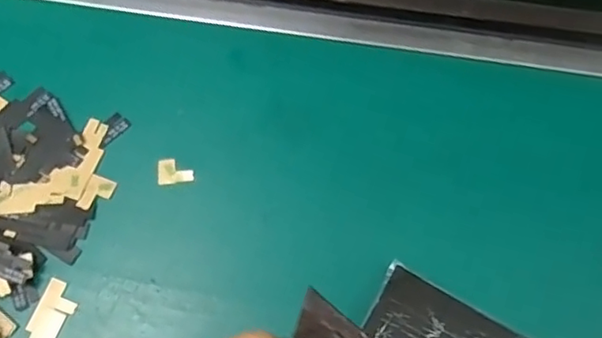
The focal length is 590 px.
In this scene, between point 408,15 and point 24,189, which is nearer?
point 24,189

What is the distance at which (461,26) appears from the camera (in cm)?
32.5

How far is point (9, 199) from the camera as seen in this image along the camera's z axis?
11.55 inches

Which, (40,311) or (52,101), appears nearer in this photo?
(40,311)

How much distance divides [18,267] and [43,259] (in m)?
0.012

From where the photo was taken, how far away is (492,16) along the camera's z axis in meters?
0.328

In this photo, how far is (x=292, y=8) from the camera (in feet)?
1.080

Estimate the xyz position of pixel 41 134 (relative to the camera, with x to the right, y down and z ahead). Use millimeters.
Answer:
(-136, -18, 308)

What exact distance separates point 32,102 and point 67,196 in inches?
2.34

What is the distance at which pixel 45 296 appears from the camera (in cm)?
28.1

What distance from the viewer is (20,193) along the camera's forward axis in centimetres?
29.5

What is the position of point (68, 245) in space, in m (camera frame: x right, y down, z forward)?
(-0.114, 0.037, 0.288)

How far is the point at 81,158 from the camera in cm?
30.3

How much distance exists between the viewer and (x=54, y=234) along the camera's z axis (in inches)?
11.41

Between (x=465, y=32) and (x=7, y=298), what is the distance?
0.886ft

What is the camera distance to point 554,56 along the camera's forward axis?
30.9cm

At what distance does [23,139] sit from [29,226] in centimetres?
4.8

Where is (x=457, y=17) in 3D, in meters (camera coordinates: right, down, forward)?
(0.087, -0.084, 0.328)

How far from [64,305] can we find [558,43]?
28.7 cm

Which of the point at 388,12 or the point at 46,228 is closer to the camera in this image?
the point at 46,228

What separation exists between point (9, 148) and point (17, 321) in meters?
0.089
